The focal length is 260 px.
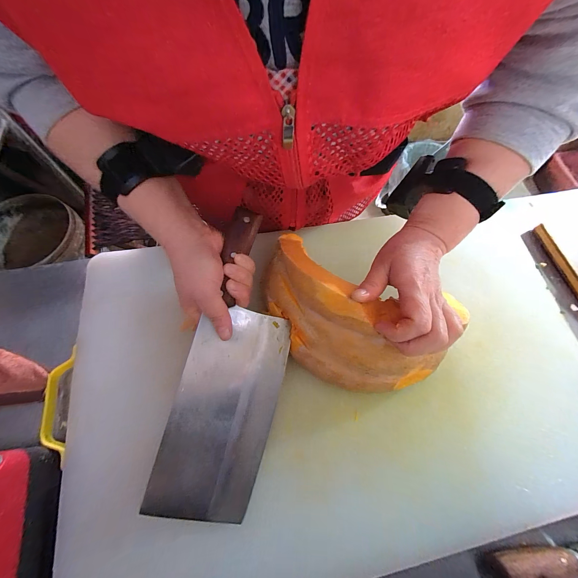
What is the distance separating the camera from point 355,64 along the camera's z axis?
5.88 inches

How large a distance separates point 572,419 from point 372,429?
0.827 ft

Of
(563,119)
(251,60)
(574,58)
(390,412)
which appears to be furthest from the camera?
(390,412)

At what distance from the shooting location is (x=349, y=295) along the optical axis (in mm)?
243

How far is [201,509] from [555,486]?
1.252 feet

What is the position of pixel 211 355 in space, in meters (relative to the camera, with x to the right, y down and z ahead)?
(-0.081, 0.070, 0.275)

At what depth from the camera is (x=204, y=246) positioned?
259mm

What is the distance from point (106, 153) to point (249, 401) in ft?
0.91

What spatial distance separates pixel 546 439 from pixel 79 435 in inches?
20.96

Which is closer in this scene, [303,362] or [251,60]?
[251,60]

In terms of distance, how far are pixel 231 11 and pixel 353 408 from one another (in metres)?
0.35

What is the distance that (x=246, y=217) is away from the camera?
29.2 centimetres

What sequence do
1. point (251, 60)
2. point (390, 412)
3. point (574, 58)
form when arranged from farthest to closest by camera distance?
point (390, 412)
point (574, 58)
point (251, 60)

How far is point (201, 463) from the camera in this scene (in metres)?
0.26

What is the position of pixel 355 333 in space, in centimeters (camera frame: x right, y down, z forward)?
(6.5, 4.3, 25.4)

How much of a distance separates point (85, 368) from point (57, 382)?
3.4 cm

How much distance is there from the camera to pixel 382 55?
14.5 centimetres

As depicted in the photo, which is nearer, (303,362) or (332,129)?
(332,129)

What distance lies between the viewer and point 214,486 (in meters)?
0.26

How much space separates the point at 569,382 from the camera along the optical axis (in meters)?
0.34

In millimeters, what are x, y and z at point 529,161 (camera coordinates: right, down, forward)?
(215, -114, 234)

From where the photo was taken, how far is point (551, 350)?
0.35 meters
